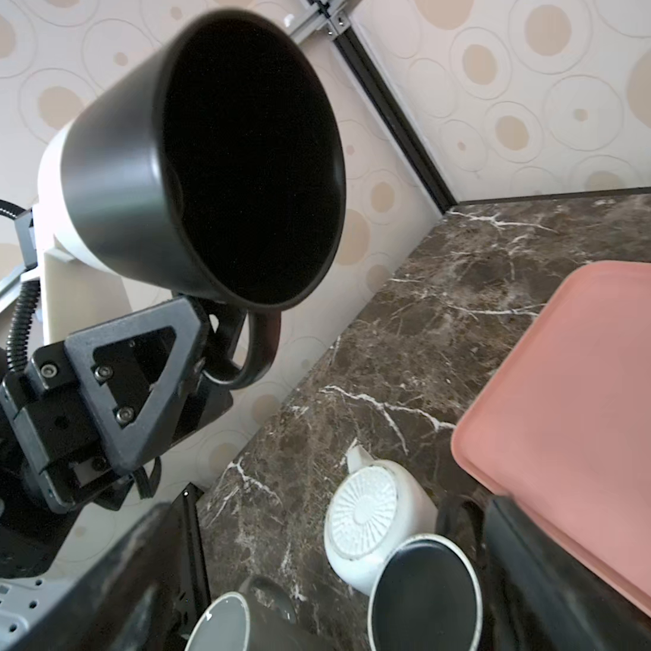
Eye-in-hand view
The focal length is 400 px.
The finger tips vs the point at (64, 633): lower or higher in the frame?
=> The finger tips are higher in the frame.
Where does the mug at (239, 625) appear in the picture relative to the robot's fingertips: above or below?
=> The mug at (239, 625) appears below the robot's fingertips in the picture.
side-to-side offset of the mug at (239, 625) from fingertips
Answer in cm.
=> Looks like 7.1 cm left.
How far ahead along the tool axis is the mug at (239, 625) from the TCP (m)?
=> Still 0.102 m.
